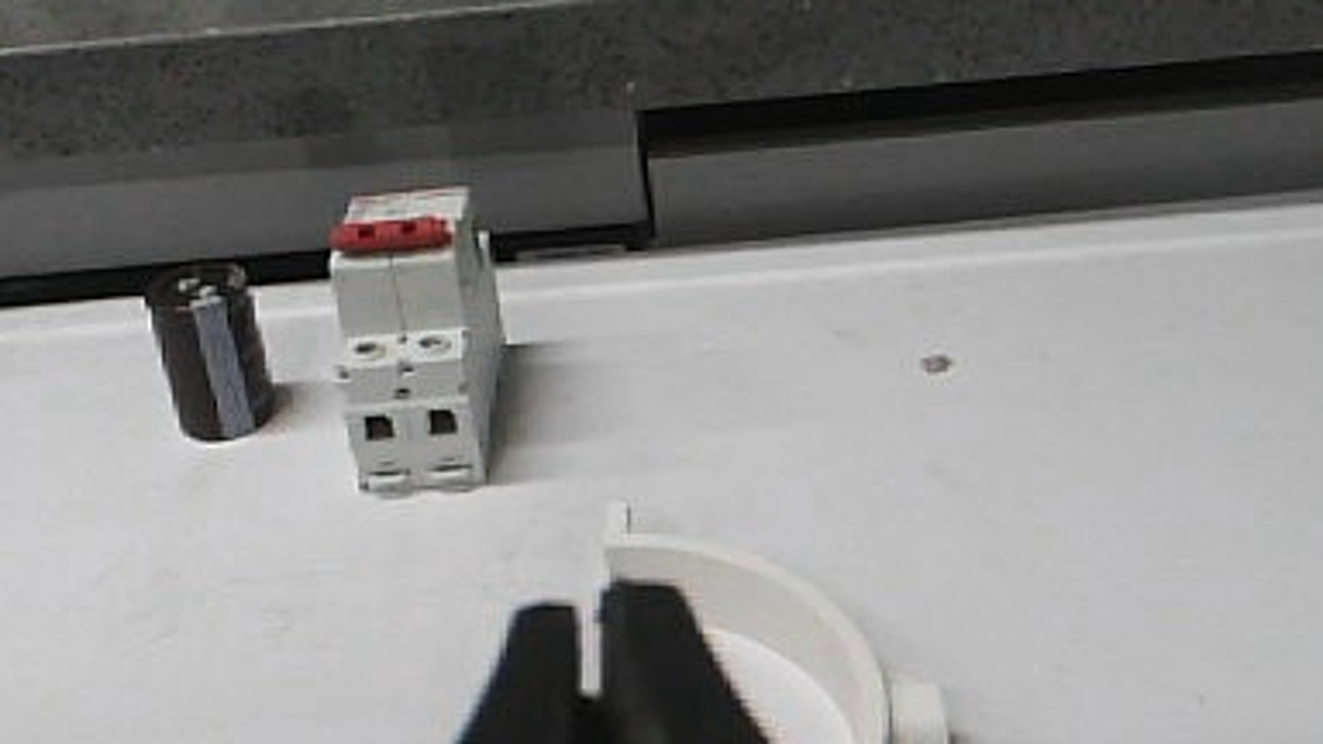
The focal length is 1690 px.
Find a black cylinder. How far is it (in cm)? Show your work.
Position in the image: (198, 304)
Endpoints: (190, 266), (233, 436)
Size in the image = √((233 − 190)² + (436 − 266)²) = 175 px
Actual size ≈ 5.2 cm
Depth = focal length × actual size / size in the image = 1690 × 5.2 / 175 = 50.2 cm
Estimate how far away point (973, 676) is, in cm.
38.2
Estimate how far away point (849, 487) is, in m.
0.452
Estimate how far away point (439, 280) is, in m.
0.461
